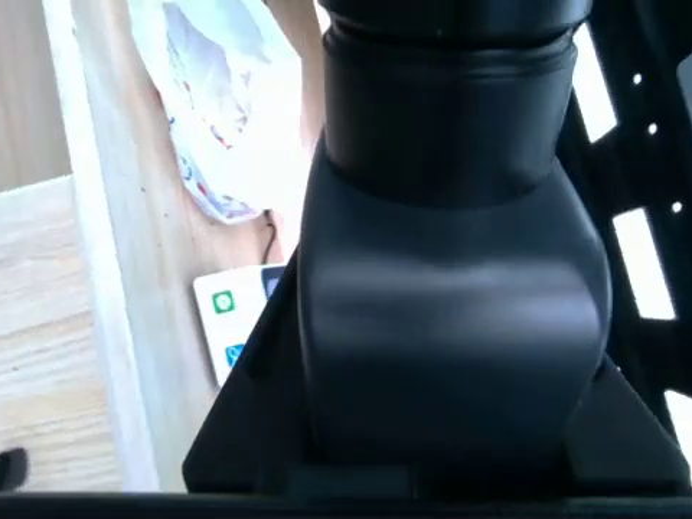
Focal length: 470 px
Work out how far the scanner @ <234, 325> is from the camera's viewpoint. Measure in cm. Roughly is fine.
Its depth is about 40 cm.

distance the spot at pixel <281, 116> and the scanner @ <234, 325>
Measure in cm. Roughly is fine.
37 cm

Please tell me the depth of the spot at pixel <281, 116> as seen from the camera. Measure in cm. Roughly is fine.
Approximately 67 cm.

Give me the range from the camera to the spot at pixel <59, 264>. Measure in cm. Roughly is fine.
31 cm.

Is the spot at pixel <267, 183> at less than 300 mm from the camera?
No

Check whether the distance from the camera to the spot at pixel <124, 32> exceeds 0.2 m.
Yes

